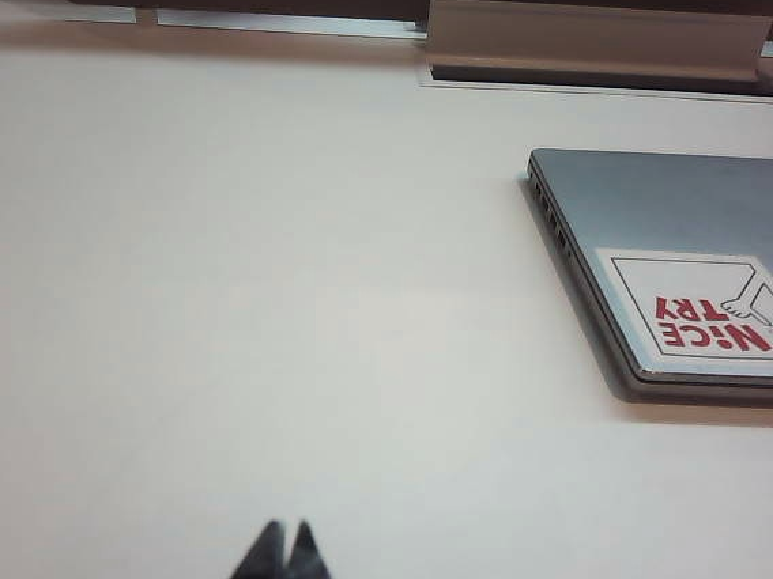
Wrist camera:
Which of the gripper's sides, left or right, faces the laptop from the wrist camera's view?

right

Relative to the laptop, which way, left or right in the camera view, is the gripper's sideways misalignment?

left

